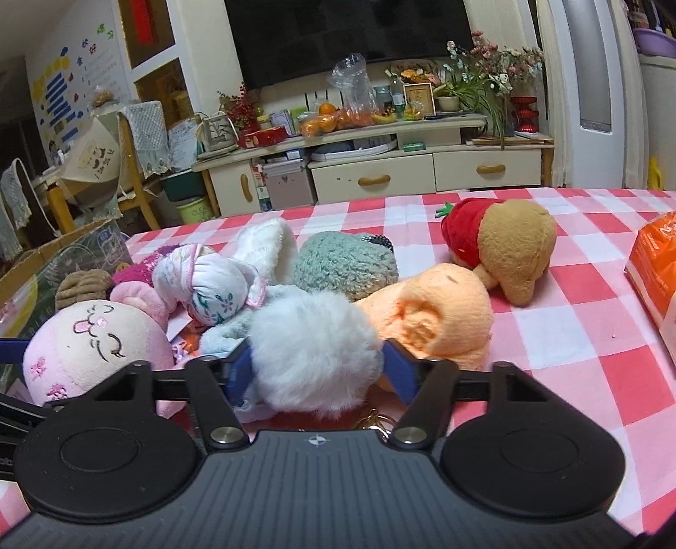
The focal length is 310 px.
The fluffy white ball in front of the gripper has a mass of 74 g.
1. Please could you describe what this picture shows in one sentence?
A gripper reaches toward a pile of soft toys and rolled fabric items on a red and white checked tablecloth, with a cabinet holding fruit and flowers beneath a dark screen in the background.
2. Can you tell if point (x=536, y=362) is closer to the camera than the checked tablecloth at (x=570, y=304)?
yes
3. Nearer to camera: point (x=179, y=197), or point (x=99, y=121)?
Looks like point (x=99, y=121).
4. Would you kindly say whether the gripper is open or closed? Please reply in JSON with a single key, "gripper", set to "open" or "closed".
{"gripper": "open"}
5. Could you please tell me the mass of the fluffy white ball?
The fluffy white ball has a mass of 74 g.
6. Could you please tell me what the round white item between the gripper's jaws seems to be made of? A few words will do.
Fluffy white faux fur
